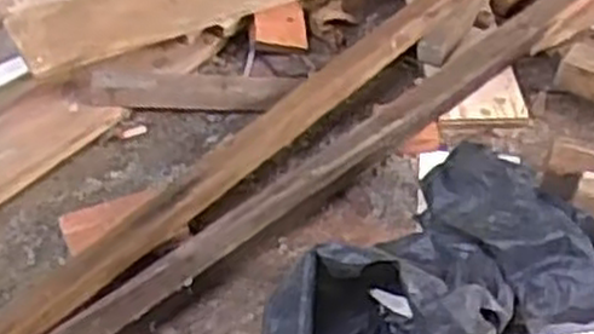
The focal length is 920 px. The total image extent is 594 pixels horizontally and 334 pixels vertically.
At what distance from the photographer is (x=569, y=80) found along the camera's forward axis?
0.939 metres

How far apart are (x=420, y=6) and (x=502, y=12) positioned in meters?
0.130

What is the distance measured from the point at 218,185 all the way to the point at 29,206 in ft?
0.561

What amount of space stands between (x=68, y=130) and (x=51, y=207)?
0.084 metres

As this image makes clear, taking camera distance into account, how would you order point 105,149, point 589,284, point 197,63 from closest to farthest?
point 589,284 < point 105,149 < point 197,63

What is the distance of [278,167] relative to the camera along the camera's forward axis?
88.4 cm

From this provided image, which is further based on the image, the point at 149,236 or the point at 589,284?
the point at 149,236

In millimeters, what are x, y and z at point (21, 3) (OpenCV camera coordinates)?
(-261, -155, 908)

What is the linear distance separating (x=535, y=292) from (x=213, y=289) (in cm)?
27.2

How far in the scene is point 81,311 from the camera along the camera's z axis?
2.361 feet

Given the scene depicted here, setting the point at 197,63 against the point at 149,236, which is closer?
the point at 149,236

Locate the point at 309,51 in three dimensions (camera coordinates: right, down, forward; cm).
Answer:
(1.3, -12.1, 99.0)

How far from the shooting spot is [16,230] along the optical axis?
82.1 cm

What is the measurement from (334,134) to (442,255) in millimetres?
224

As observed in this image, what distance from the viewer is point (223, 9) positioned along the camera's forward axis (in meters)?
0.944

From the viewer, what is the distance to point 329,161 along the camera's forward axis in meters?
0.853

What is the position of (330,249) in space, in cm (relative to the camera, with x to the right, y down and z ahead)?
(2.5, 6.2, 68.0)

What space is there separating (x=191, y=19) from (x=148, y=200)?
21.2cm

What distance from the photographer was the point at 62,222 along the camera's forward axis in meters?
0.805

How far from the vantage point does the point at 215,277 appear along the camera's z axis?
79.3 centimetres

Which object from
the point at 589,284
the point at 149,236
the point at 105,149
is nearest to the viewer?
the point at 589,284

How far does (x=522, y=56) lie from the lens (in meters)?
0.996
